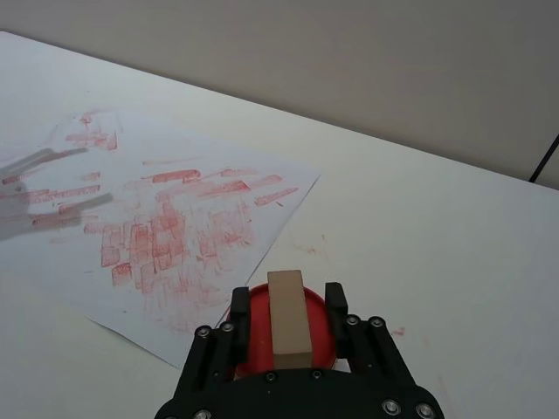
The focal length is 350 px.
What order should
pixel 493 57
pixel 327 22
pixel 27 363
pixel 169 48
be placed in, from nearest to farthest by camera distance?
pixel 27 363, pixel 493 57, pixel 327 22, pixel 169 48

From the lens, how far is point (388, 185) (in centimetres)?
31.7

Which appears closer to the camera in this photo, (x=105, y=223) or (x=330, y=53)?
(x=105, y=223)

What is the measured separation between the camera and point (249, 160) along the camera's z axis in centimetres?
34.0

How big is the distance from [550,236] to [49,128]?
19.02 inches

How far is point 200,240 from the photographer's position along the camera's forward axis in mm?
261

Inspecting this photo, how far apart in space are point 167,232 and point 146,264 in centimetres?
3.1

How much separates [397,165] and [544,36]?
5.68 inches

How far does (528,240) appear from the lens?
0.271 meters

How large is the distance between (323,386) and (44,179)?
0.306 m

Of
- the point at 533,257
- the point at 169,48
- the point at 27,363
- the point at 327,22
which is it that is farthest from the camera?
the point at 169,48

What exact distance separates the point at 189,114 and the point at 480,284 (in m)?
0.335

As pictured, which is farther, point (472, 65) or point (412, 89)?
point (412, 89)

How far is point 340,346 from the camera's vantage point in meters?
0.144

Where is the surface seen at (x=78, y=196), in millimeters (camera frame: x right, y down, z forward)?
(-167, -11, 286)

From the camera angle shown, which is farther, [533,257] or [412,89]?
[412,89]

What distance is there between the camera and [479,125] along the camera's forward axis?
0.319 m

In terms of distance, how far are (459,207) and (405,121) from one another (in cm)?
10.9

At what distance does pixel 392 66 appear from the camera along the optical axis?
0.326 metres

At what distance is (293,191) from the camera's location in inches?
12.14

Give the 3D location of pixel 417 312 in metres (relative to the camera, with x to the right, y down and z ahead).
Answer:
(0.093, 0.068, 0.226)

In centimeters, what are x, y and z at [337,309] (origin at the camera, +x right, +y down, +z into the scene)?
(2.8, 4.6, 15.8)

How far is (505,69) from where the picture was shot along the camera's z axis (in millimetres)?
282
